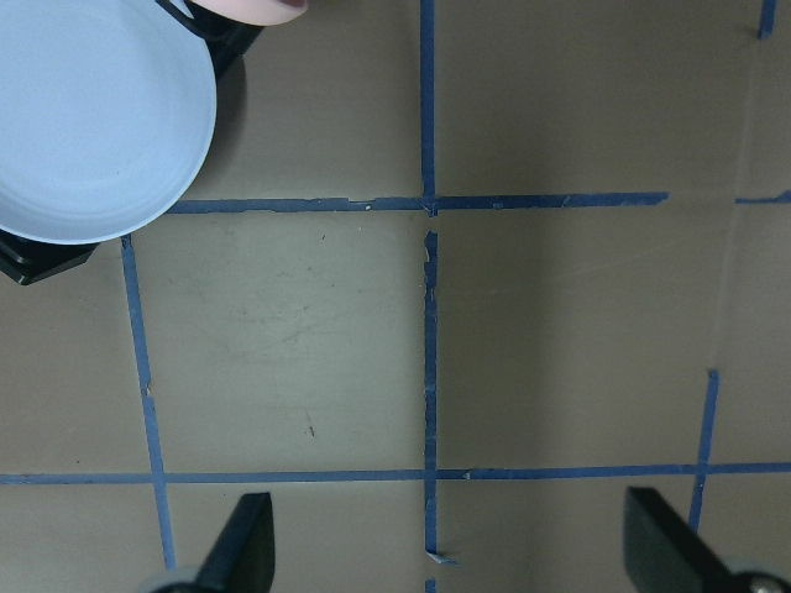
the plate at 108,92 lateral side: Left
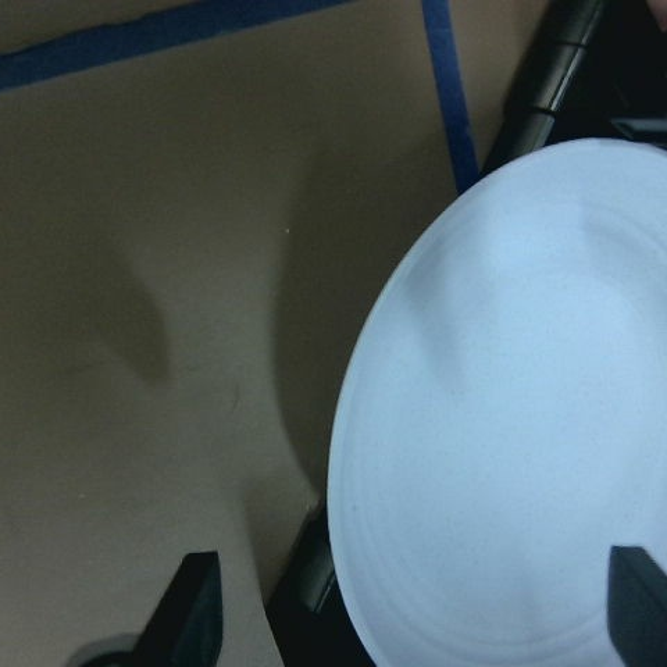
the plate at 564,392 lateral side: Right
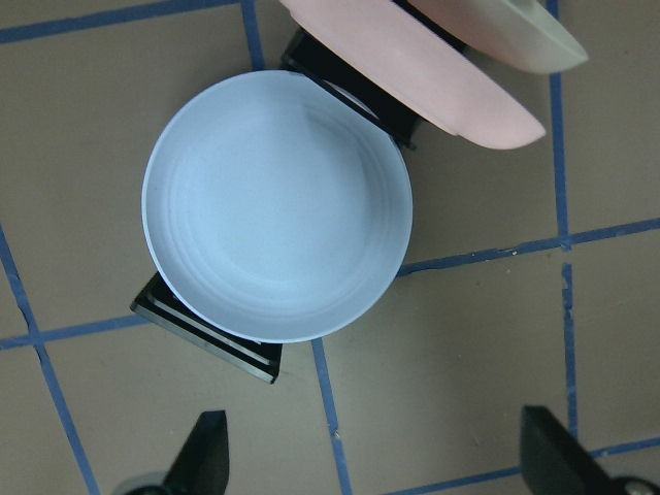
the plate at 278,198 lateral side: Left
